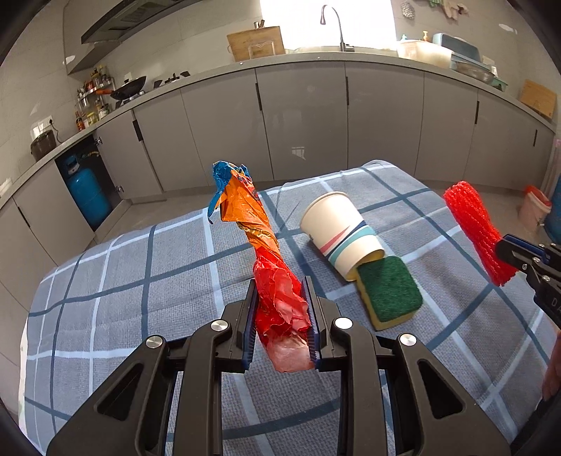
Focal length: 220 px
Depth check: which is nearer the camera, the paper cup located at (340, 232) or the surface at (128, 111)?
The paper cup located at (340, 232)
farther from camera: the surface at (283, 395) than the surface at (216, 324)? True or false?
True
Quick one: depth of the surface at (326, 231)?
226 mm
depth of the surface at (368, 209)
313 mm
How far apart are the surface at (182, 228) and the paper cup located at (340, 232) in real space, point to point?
249 mm
